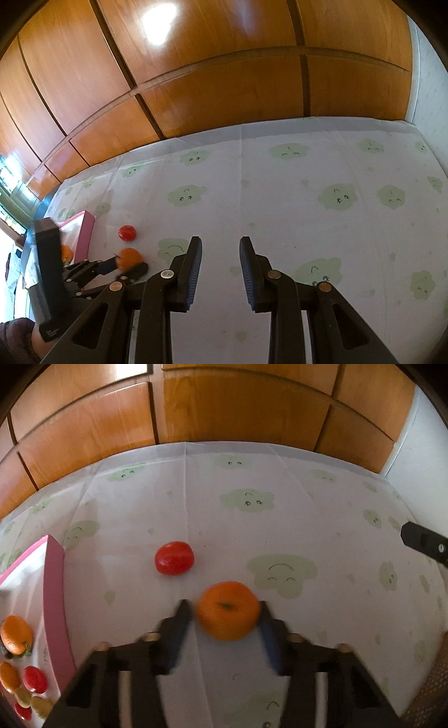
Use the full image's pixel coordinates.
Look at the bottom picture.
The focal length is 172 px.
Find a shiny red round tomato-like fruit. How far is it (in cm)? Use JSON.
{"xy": [174, 562], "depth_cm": 12.4}
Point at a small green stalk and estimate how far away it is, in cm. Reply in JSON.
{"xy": [227, 606], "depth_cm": 9.9}
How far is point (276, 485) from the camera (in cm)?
21.7
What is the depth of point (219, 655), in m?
0.109
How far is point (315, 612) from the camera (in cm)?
13.1
